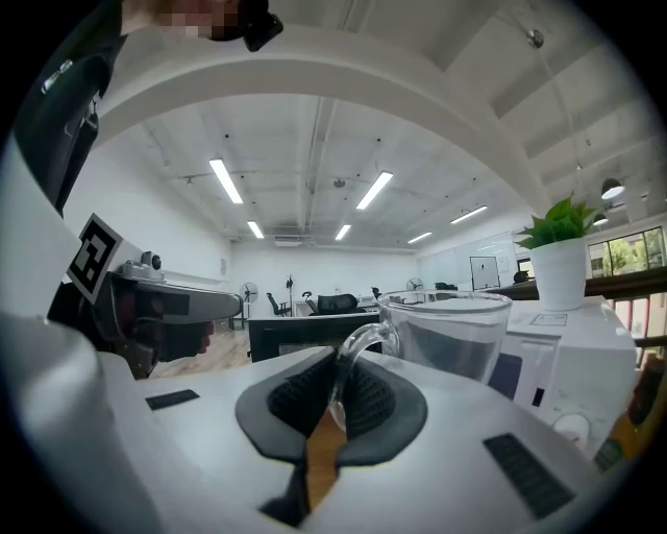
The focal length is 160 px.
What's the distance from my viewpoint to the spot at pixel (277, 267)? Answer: It's roughly 584 cm from the lens.
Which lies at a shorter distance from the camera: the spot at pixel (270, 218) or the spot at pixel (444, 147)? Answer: The spot at pixel (444, 147) is nearer.
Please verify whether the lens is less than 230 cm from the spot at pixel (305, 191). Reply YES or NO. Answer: NO
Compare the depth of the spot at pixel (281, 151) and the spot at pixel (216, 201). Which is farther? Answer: The spot at pixel (216, 201).
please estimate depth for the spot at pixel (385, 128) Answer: Its depth is about 222 cm.
